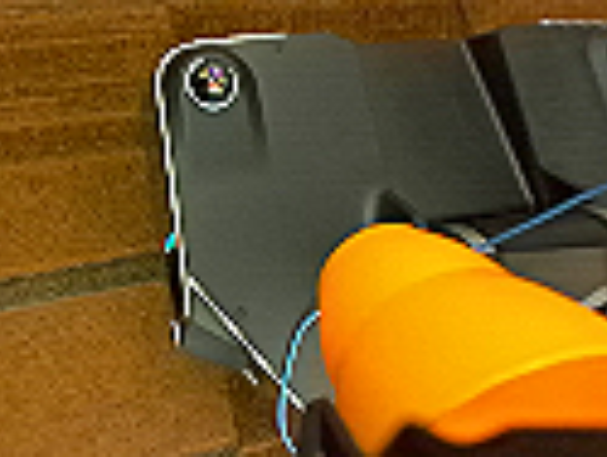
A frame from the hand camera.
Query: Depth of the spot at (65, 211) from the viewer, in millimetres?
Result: 651 mm
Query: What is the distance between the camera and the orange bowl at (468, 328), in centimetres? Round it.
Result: 13 cm
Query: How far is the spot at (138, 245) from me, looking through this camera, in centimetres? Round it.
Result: 69 cm
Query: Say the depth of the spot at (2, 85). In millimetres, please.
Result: 641 mm
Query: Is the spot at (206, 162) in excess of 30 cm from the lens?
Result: Yes
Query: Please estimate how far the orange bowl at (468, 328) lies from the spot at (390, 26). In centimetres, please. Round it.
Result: 85 cm
